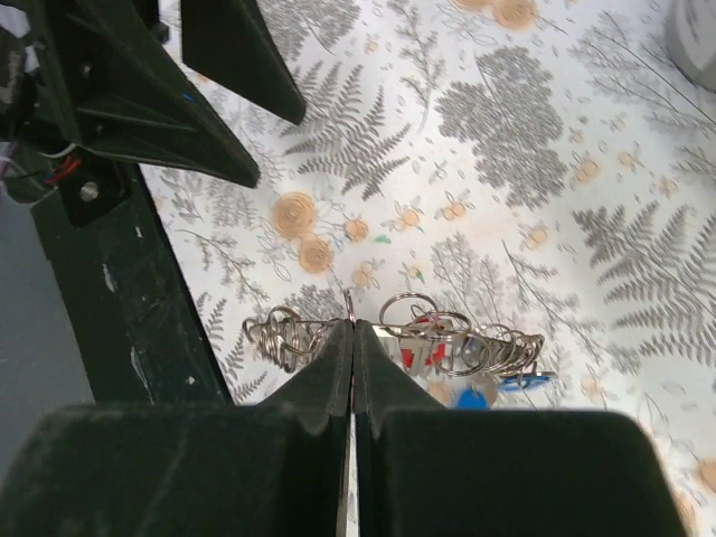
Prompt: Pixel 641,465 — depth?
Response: 1.2in

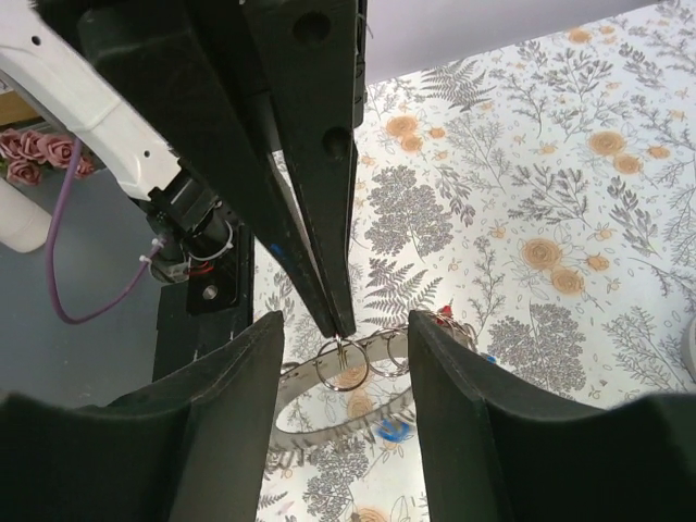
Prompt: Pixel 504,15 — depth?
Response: 26.8in

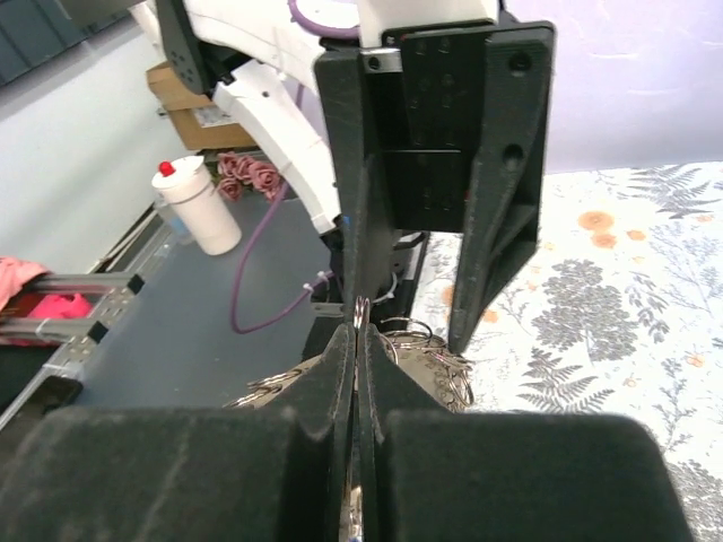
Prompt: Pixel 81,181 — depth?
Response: 88.4in

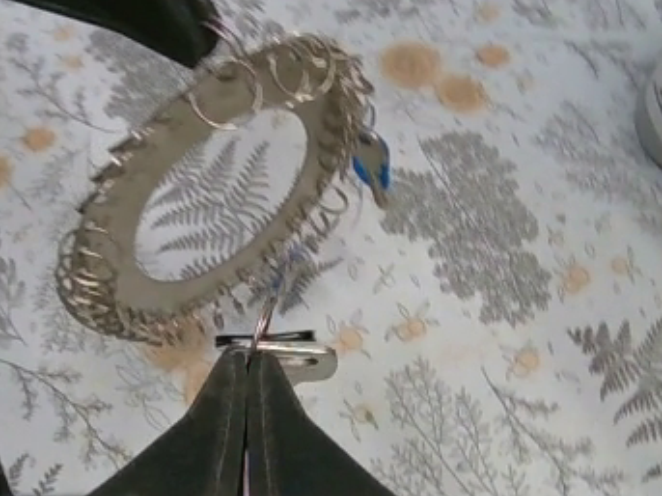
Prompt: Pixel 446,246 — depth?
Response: 17.6in

